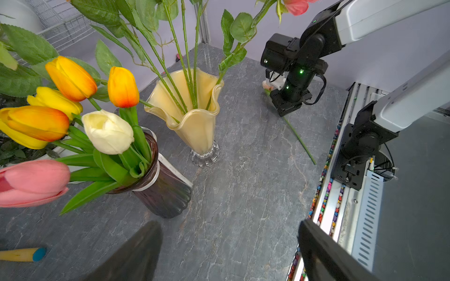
(1) In the direction the gripper is pointing, how far off is the dark purple vase @ (165, 194)?
A: 16.8 centimetres
B: 36.9 centimetres
Solution: A
(2) Tell me how much farther the gripper must advance to line up with the pale yellow vase @ (197, 131).
A: 70.7 centimetres
B: 22.2 centimetres
C: 39.6 centimetres
D: 12.4 centimetres
Solution: B
(3) Is the dark purple vase @ (165, 194) to your left, gripper-wise?
A: No
B: Yes
Solution: B
(4) Where does the pale yellow vase @ (197, 131) sit, left or right, with respect to the gripper?
A: right
B: left
Solution: B
